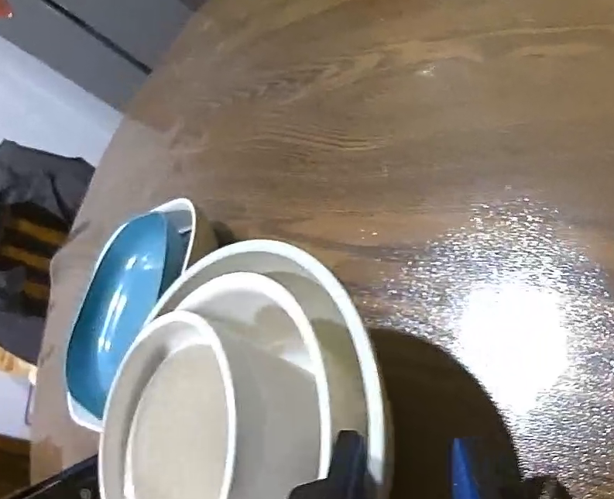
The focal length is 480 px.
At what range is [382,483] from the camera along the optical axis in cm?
10.1

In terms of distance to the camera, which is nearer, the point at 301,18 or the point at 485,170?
the point at 485,170

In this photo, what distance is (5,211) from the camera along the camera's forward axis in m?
0.947

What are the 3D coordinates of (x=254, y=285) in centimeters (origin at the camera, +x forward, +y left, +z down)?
(14.9, 1.7, 1.1)

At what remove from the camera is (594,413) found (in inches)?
4.62

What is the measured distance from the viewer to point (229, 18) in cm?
50.1

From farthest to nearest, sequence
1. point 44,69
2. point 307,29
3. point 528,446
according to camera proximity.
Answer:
point 44,69, point 307,29, point 528,446

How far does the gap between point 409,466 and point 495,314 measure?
0.062 metres

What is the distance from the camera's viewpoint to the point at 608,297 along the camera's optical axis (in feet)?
0.425

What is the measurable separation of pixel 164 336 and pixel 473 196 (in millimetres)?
127

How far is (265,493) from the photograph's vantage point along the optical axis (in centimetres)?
10.4

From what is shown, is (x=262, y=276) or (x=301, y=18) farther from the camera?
(x=301, y=18)

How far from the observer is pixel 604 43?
17.0 cm

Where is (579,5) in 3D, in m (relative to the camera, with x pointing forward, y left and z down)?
(0.189, -0.126, -0.130)

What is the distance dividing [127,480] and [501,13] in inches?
10.85

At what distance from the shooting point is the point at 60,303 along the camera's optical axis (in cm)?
48.5

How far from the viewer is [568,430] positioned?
0.120m

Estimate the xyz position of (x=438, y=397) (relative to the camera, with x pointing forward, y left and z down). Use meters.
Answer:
(0.155, -0.045, 0.051)

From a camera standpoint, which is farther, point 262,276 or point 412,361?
point 412,361

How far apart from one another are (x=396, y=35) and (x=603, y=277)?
0.658ft

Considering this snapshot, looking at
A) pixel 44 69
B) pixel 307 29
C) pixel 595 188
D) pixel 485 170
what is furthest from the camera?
pixel 44 69

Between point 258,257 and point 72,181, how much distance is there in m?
1.042

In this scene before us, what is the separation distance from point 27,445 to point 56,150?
45.96 inches
